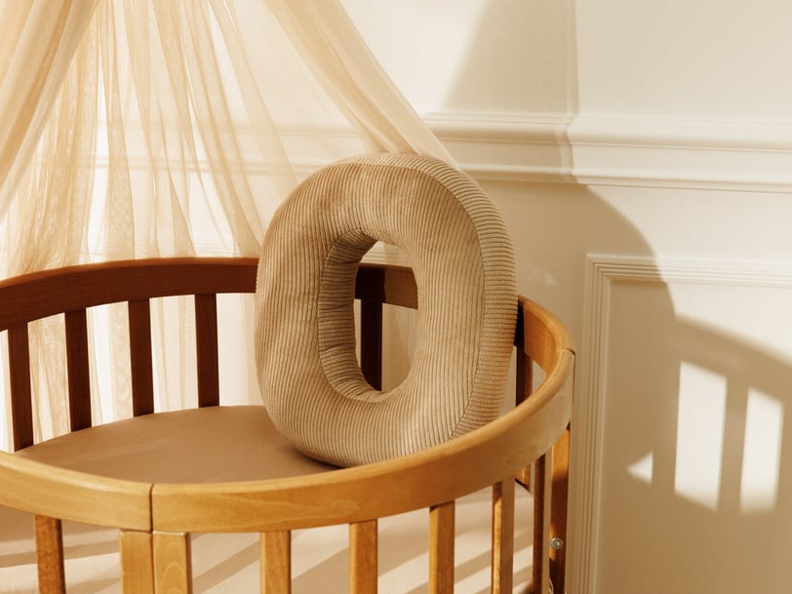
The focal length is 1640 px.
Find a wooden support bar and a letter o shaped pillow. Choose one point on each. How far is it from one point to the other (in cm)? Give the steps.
Wooden support bar: pixel (20, 387), depth ≈ 206.3 cm
Letter o shaped pillow: pixel (326, 309), depth ≈ 196.7 cm
Difference in the image plane ≈ 39.6 cm
Depth difference = 206.3 - 196.7 = 9.6 cm
Distance = sqrt(difference in the image plane^2 + depth difference^2) = sqrt(39.6^2 + 9.6^2) = 40.7 cm
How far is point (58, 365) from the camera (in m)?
2.13
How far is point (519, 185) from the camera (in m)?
2.15
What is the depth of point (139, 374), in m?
2.13
